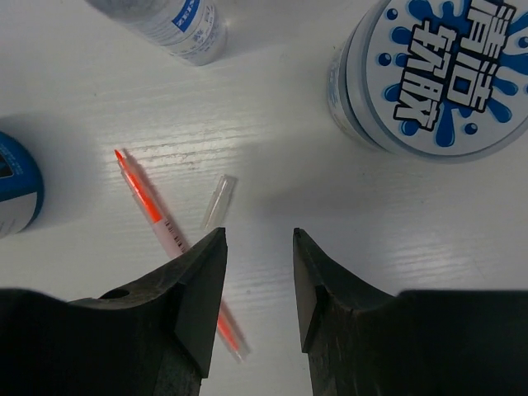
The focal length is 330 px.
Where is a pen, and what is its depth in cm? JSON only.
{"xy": [173, 242], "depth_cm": 18.8}
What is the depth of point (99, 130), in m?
0.178
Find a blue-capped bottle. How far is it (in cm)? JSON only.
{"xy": [21, 177], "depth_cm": 16.9}
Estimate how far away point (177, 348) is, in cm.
7.5
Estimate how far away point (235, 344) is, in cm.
20.1
